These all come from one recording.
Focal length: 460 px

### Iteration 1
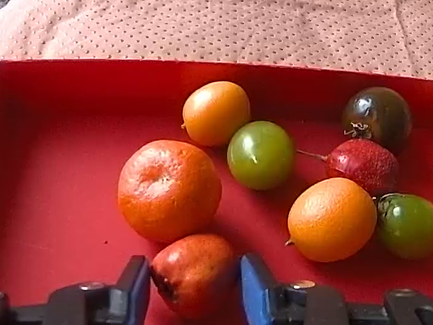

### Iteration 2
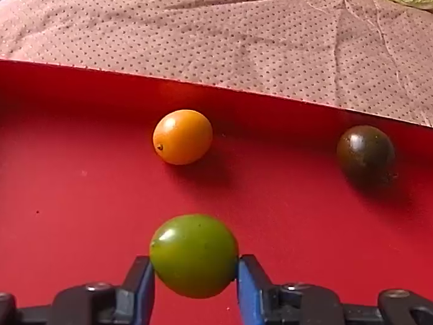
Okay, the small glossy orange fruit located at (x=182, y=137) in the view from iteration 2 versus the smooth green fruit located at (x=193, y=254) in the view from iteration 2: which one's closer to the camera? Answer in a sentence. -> Between the smooth green fruit located at (x=193, y=254) in the view from iteration 2 and the small glossy orange fruit located at (x=182, y=137) in the view from iteration 2, the nearer to the camera turns out to be the smooth green fruit.
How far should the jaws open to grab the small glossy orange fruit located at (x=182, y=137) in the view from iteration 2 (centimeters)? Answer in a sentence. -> The real-world width of the small glossy orange fruit located at (x=182, y=137) in the view from iteration 2 is close to 3.4 cm.
